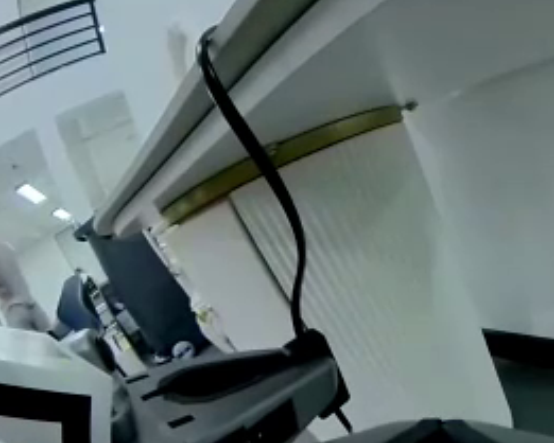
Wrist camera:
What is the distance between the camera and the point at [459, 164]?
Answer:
About 64.6cm
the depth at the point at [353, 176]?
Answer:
About 36.6cm
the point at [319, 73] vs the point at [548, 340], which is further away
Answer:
The point at [548, 340]
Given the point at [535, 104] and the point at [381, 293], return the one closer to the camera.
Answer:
The point at [381, 293]
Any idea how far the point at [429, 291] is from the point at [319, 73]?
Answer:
About 34.2cm
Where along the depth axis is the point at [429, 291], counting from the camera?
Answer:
About 39.3cm
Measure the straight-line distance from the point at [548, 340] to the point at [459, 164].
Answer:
About 53.8cm
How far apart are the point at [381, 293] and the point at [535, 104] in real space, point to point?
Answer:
About 45.6cm
